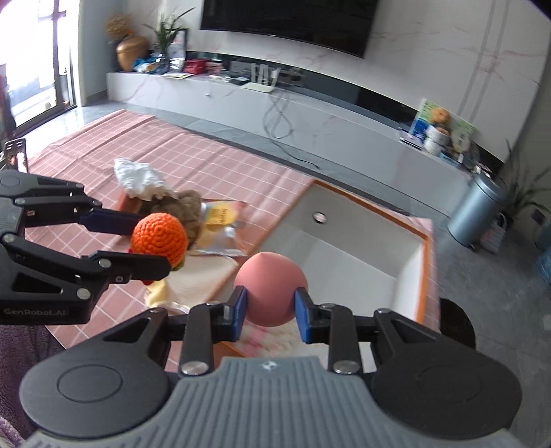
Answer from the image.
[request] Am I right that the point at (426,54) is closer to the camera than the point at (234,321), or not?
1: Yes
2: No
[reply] 2
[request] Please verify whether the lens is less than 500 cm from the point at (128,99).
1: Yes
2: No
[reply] 1
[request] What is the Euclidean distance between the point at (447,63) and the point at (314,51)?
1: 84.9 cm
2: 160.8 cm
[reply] 1
